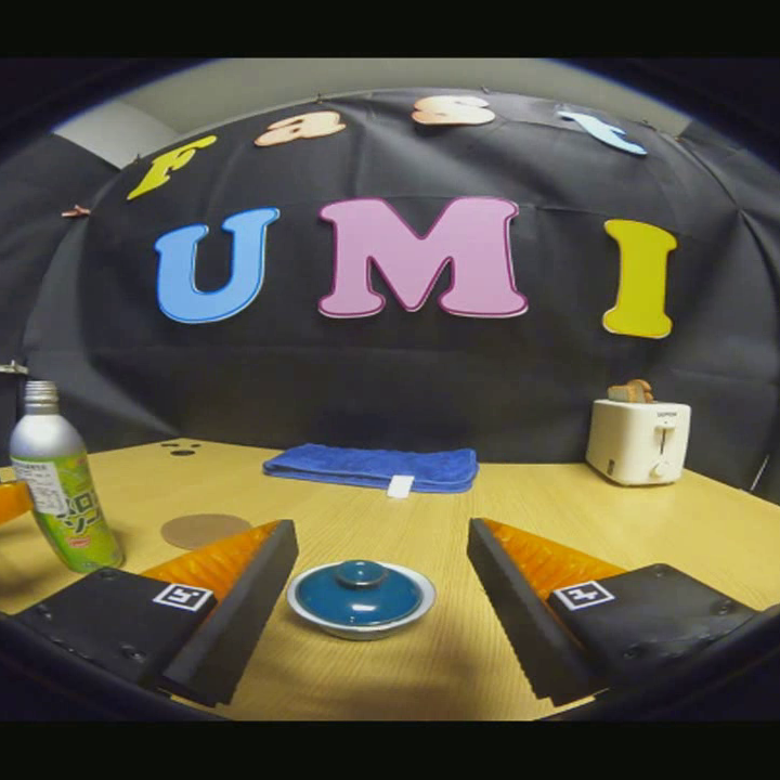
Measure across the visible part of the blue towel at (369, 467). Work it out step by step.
Actual size ~ 35.8 cm
Opposite edges: (264, 465), (476, 471)
Size in pixels = sqrt((476 - 264)**2 + (471 - 465)**2) = 212 px
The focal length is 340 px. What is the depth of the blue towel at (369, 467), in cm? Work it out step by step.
Distance = focal length * actual size / size in pixels = 340 * 35.8 / 212 = 57.4 cm
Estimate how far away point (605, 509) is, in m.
0.36
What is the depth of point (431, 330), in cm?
57.9
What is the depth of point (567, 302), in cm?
50.9
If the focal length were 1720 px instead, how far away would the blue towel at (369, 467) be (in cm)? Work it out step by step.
Distance = focal length * actual size / size in pixels = 1720 * 35.8 / 212 = 290.5 cm
